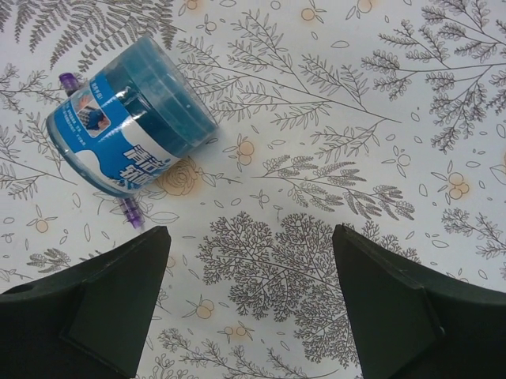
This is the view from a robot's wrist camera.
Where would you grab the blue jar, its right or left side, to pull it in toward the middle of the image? Right
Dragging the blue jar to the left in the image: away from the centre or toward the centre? Away from the centre
